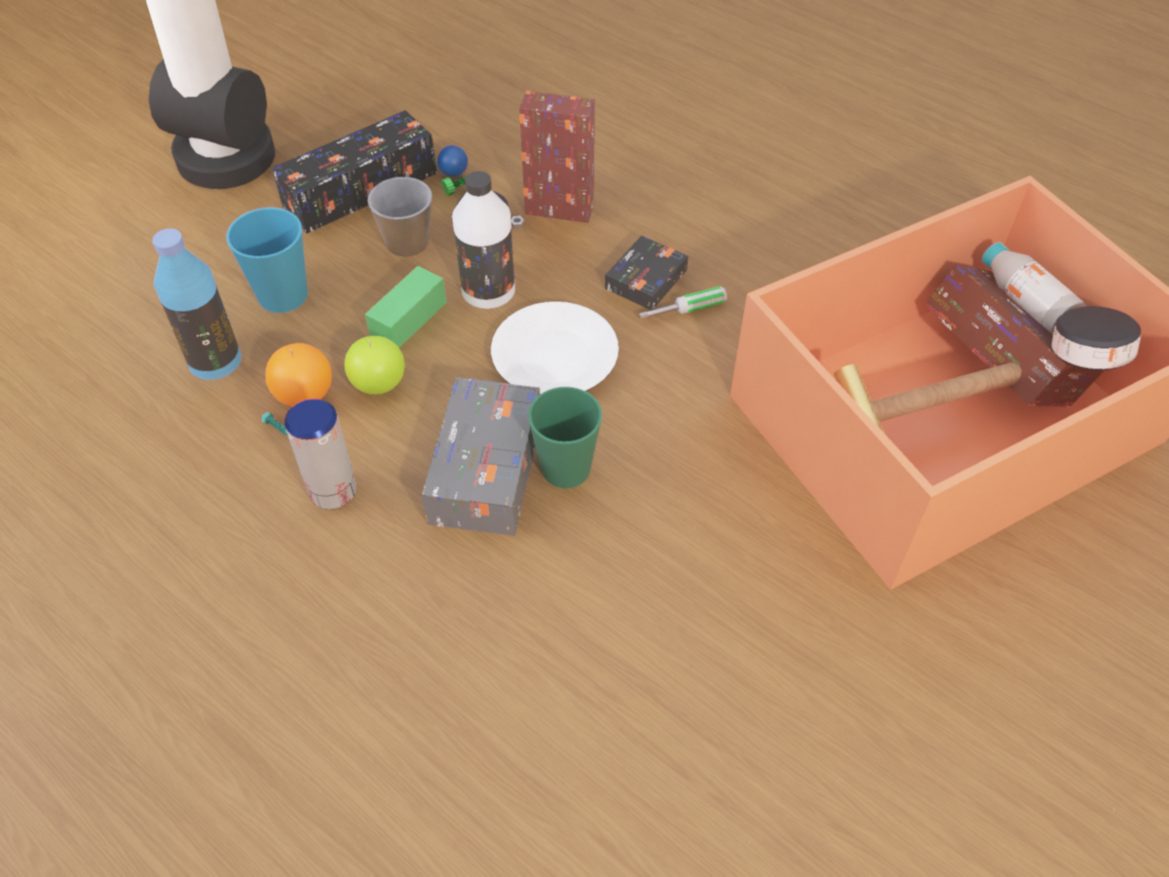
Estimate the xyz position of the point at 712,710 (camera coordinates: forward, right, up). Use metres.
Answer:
(1.072, 0.124, -0.264)

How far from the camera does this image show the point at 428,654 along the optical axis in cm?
110.8

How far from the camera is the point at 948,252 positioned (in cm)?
131.2

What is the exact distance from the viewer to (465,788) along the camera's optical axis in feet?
3.362

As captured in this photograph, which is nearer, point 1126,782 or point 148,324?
point 1126,782

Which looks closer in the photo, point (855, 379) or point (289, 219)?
point (855, 379)

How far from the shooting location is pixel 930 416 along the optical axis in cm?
129.1

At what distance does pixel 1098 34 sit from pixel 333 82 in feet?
3.982

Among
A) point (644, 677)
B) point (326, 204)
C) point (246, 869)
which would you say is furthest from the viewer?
point (326, 204)

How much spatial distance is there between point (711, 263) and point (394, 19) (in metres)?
0.741

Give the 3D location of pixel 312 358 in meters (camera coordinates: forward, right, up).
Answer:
(1.264, -0.311, 0.092)

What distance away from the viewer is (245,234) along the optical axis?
136.0cm

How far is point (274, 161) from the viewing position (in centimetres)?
157.6

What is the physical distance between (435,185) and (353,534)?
0.577 meters

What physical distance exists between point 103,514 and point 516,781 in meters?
0.549

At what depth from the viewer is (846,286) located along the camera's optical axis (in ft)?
4.106

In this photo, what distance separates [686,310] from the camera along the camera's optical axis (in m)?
1.383

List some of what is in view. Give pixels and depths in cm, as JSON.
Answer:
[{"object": "can", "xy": [320, 453], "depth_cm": 113.1}, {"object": "bottle", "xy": [194, 309], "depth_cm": 123.6}]
